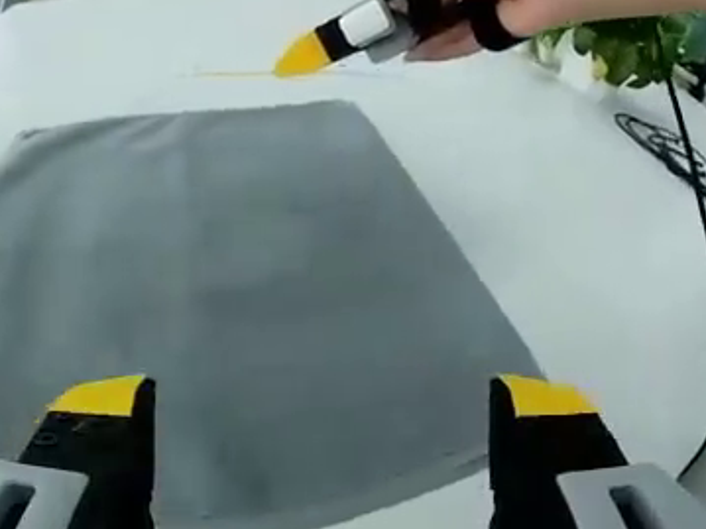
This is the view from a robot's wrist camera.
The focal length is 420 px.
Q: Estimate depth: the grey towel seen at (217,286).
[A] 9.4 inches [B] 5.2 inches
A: [A] 9.4 inches
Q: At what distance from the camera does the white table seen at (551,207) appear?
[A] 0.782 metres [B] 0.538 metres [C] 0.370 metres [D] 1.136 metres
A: [C] 0.370 metres
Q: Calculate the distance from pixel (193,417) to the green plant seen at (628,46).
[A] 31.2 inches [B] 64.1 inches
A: [A] 31.2 inches
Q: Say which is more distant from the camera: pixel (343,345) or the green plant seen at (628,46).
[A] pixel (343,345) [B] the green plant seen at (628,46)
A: [B] the green plant seen at (628,46)
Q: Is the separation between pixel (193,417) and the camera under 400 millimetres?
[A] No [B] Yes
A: [B] Yes
